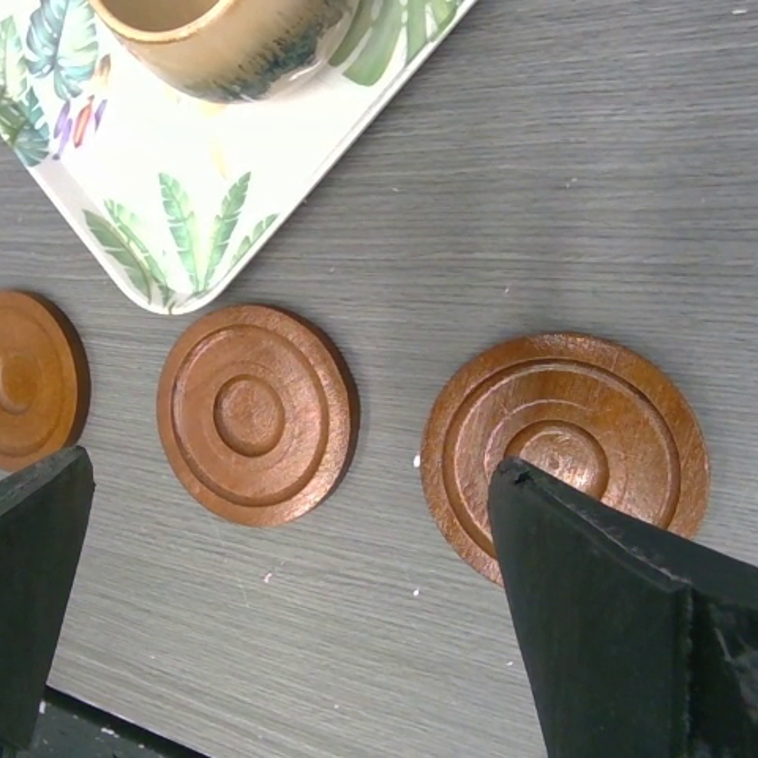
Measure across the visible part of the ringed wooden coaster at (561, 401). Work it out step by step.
Actual size ≈ 10.6 cm
Edges: (424, 482), (693, 415)
Size in the image = √((693 − 424)² + (482 − 415)²) = 277 px
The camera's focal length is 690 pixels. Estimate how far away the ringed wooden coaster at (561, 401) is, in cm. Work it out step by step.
Distance from the camera = focal length × actual size / size in the image = 690 × 10.6 / 277 = 26.4 cm
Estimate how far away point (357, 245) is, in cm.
31.1
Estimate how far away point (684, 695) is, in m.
0.074
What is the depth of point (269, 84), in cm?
26.3
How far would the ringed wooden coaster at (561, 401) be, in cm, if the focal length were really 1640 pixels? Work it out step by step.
Distance from the camera = focal length × actual size / size in the image = 1640 × 10.6 / 277 = 62.8 cm
